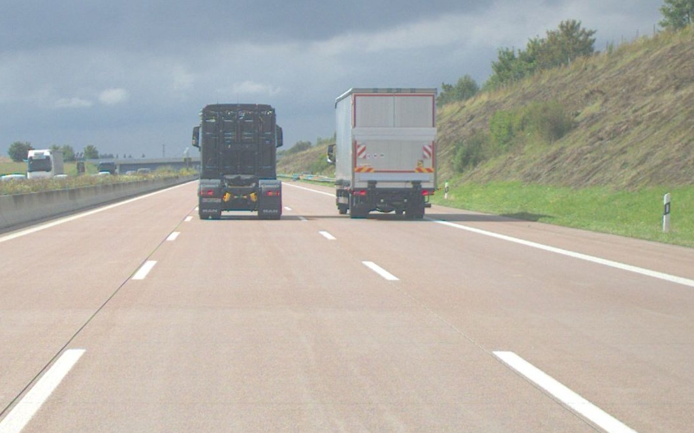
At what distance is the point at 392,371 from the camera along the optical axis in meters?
16.7

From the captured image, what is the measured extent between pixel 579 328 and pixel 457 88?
147 feet

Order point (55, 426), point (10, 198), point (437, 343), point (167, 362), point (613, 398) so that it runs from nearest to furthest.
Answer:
point (55, 426) → point (613, 398) → point (167, 362) → point (437, 343) → point (10, 198)

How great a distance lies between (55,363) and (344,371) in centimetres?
225

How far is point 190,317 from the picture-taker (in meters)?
22.4

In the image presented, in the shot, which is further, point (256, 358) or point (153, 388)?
point (256, 358)

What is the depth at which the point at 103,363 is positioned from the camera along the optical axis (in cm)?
1708

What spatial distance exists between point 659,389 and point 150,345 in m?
4.97

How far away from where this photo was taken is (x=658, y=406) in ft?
47.0

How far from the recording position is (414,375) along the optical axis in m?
16.3

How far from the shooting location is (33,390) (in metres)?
15.1

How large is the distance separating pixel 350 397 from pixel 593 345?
4.76 meters

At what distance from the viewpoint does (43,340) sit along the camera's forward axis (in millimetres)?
19360

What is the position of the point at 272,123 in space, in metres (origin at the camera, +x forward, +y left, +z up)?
(70.23, 2.33, 2.90)

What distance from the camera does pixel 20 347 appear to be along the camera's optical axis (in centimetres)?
1857

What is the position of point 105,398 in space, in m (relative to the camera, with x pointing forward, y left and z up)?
(14.59, 1.58, -1.19)

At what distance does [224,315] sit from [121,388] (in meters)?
7.62

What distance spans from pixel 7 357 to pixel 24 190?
42.6 m

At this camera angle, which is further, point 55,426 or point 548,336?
point 548,336

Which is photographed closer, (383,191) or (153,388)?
(153,388)

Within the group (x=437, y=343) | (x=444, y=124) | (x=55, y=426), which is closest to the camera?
(x=55, y=426)

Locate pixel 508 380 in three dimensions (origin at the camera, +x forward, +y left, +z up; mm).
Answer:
(16103, -1153, -1168)

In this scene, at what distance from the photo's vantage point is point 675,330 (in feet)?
68.7
